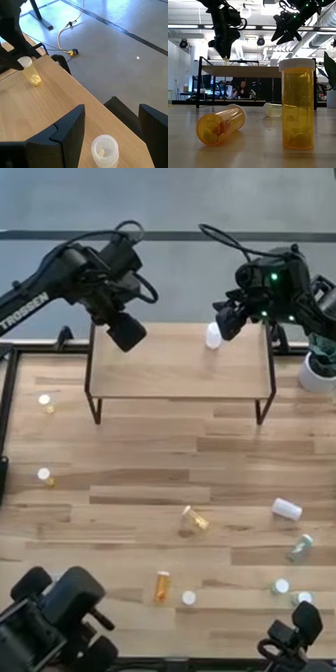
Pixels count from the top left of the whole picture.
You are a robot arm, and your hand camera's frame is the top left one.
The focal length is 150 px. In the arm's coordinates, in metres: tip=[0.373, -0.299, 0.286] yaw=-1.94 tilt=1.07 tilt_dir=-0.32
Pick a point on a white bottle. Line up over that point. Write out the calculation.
White bottle: at (104, 150)
Spot straight below the gripper: (115, 148)
Error right in the picture ≈ -0.013 m
Error up in the picture ≈ -0.002 m
Picture right, in the arm's axes = (cos(yaw), sin(yaw)) = (cos(-1.94), sin(-1.94)) = (-0.361, -0.933)
Picture up, in the arm's axes = (-sin(yaw), cos(yaw)) = (0.933, -0.361)
Move = error right × picture right + error up × picture up = -0.013 × (-0.361, -0.933) + (-0.002) × (0.933, -0.361) = (0.003, 0.013) m
Target = tip + move = (0.373, -0.299) + (0.003, 0.013) = (0.376, -0.286) m
Length of the move = √(0.003² + 0.013²) = 0.013 m
Lined up to begin with (within 0.02 m)? 0.013 < 0.02, so yes
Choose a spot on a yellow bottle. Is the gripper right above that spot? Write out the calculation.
Yellow bottle: at (31, 70)
Spot straight below the gripper: (115, 148)
Error right in the picture ≈ -0.151 m
Error up in the picture ≈ 0.150 m
Picture right, in the arm's axes = (cos(yaw), sin(yaw)) = (cos(-1.94), sin(-1.94)) = (-0.361, -0.933)
Picture up, in the arm's axes = (-sin(yaw), cos(yaw)) = (0.933, -0.361)
Move = error right × picture right + error up × picture up = -0.151 × (-0.361, -0.933) + 0.150 × (0.933, -0.361) = (0.194, 0.087) m
Target = tip + move = (0.373, -0.299) + (0.194, 0.087) = (0.567, -0.212) m
Length of the move = √(0.194² + 0.087²) = 0.213 m
Lined up (within 0.02 m)? 0.213 ≥ 0.02, so no
